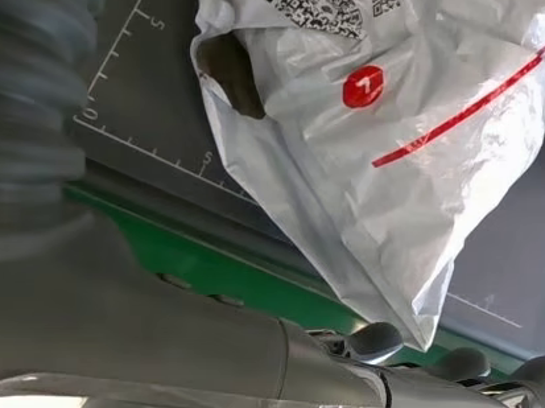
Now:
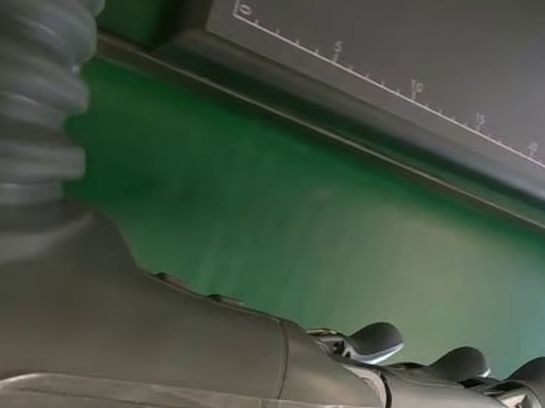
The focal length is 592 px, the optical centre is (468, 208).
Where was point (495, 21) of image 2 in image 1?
hidden
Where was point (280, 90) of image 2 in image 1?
[130, 200]
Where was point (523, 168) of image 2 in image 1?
hidden
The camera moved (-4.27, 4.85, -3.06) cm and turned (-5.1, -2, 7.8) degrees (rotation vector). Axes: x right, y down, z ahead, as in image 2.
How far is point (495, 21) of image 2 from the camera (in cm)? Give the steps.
Same point in image 1: hidden, so can't triangulate
Estimated depth ≈ 35.3 cm
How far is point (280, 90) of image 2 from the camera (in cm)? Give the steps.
Same point in image 1: (130, 200)
Lens distortion: small
With the camera's turn undone = (130, 200) rotated by (5.1, 2, -7.8) degrees = (155, 192)
Shift in x = 155 - 280 = -125 px
Pixels from centre = 155 - 468 = -313 px
Depth = (focal length × move right - pixels from centre × move ahead) / shift = (592 × (-4.27) - (-313) × (-3.06)) / (-125) = (-2527.84 - 957.78) / (-125) = -3485.62 / (-125) = 27.9 cm
